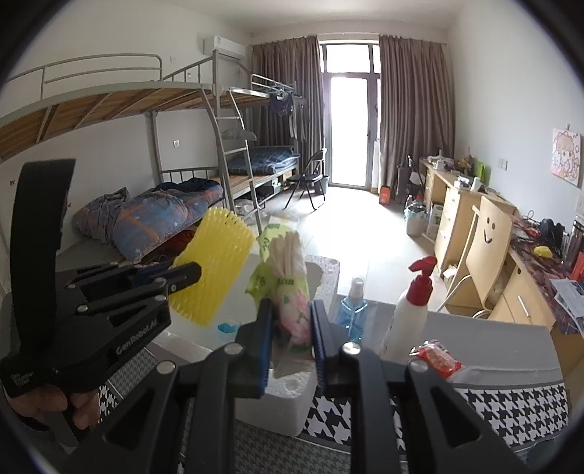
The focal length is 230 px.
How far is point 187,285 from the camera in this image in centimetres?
15.7

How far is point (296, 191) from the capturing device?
3.306m

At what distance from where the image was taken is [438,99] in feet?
7.424

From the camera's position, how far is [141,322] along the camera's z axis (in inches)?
3.50

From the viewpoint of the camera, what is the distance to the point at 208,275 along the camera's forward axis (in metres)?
0.177

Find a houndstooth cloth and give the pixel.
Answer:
(512, 406)

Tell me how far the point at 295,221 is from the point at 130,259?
1750mm

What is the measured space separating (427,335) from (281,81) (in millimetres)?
3783

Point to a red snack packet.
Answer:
(438, 358)

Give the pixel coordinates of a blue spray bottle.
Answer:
(352, 310)

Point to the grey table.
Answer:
[493, 340]

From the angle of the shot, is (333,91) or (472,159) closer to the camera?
(472,159)

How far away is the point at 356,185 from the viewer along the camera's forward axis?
3.502m

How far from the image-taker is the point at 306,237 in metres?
2.141

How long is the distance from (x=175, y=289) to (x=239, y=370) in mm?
104

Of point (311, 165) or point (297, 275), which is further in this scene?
point (311, 165)

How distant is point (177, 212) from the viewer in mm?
1222

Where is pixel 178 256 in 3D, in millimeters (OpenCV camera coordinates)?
(-95, 16, 171)

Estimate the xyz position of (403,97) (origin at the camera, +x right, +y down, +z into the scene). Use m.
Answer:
(1.585, -2.011, 2.478)

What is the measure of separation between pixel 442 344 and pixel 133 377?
50.4 centimetres

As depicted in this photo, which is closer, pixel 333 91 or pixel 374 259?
pixel 374 259
